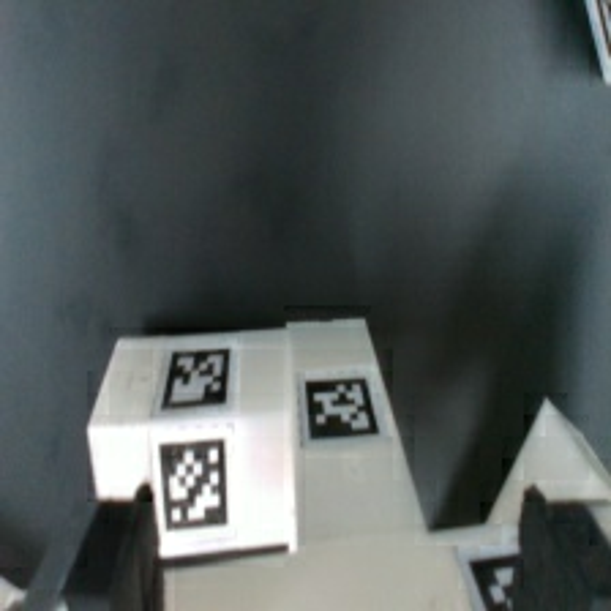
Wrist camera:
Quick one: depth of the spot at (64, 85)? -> Relative to the camera, the spot at (64, 85) sits at a depth of 5.6 in.
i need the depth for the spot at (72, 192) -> The photo places the spot at (72, 192) at a depth of 5.8 in.
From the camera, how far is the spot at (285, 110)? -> The estimated depth of the spot at (285, 110) from the camera is 5.8 in.
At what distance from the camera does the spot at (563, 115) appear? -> The depth of the spot at (563, 115) is 6.1 in.
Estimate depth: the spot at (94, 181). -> The spot at (94, 181) is at a depth of 5.8 in.
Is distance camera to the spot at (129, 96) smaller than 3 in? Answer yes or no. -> no
